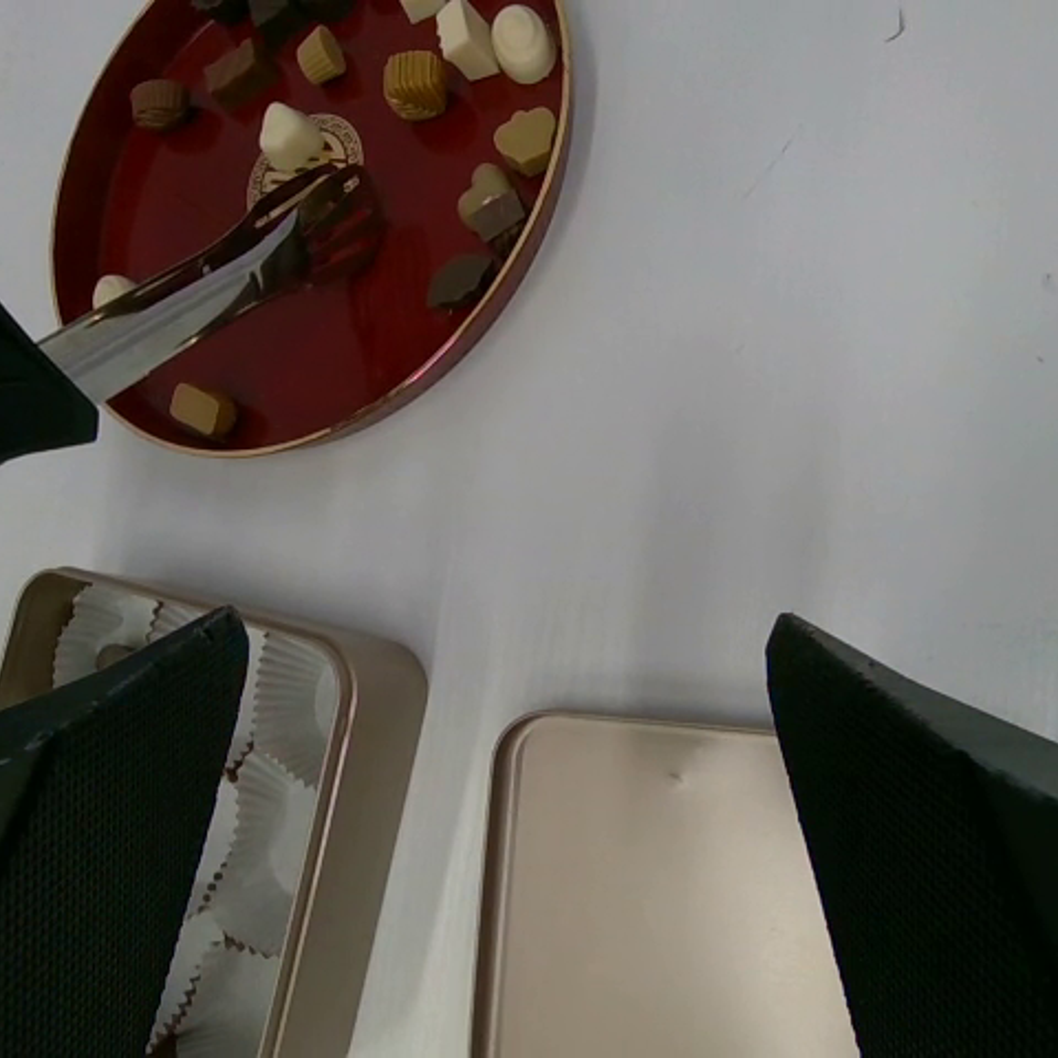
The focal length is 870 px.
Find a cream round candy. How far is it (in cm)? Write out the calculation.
Pixel: (292, 144)
Opposite edges: (261, 138), (322, 138)
Apparent size = 322 − 261 = 61 px
Physical size ≈ 3.1 cm
Depth = focal length × physical size / apparent size = 870 × 3.1 / 61 = 44.2 cm
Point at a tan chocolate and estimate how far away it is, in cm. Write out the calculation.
Pixel: (415, 76)
Opposite edges: (384, 85), (446, 85)
Apparent size = 446 − 384 = 62 px
Physical size ≈ 2.8 cm
Depth = focal length × physical size / apparent size = 870 × 2.8 / 62 = 39.3 cm
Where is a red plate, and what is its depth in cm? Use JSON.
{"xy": [322, 362], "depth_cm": 40.7}
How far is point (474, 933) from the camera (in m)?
0.33
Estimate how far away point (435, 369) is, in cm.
36.4
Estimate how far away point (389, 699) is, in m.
0.34
